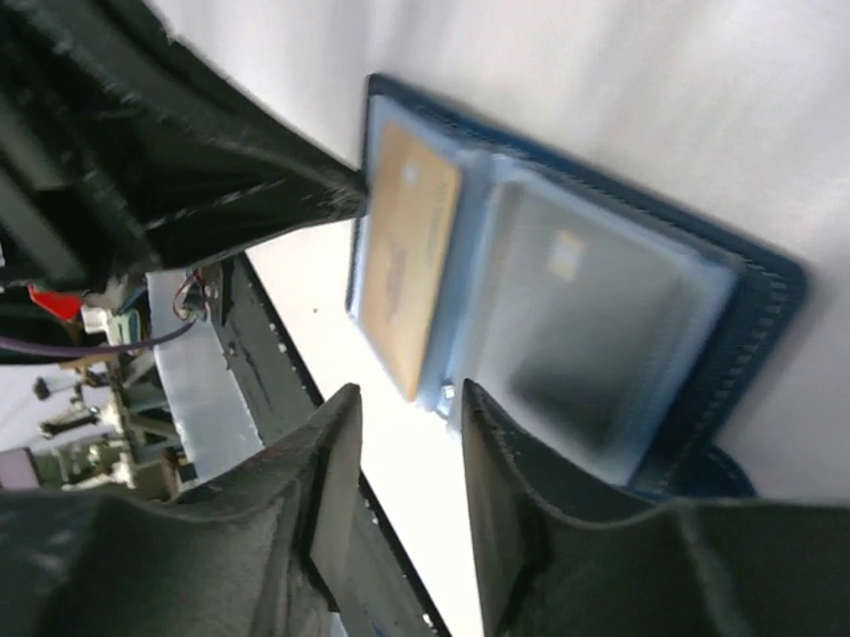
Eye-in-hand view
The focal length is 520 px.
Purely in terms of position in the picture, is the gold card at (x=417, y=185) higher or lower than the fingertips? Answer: Higher
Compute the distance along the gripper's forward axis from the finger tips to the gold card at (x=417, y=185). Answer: 5.7 centimeters
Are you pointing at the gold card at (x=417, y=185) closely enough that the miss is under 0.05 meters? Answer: Yes
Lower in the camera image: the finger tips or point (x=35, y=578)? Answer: Point (x=35, y=578)
